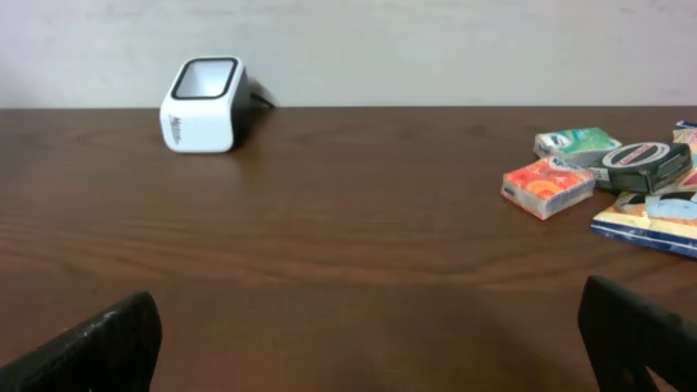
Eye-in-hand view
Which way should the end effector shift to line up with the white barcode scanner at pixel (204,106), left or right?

Left

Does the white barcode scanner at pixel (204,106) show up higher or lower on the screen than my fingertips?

Higher

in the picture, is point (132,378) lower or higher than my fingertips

Lower

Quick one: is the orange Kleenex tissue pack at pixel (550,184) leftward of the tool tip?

No

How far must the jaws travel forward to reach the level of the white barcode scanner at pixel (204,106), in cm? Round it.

40 cm

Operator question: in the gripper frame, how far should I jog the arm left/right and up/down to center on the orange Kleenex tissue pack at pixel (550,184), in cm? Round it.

17 cm to the right / 10 cm down

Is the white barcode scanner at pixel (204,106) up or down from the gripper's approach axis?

Down

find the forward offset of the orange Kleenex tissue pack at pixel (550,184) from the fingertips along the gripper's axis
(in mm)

269 mm

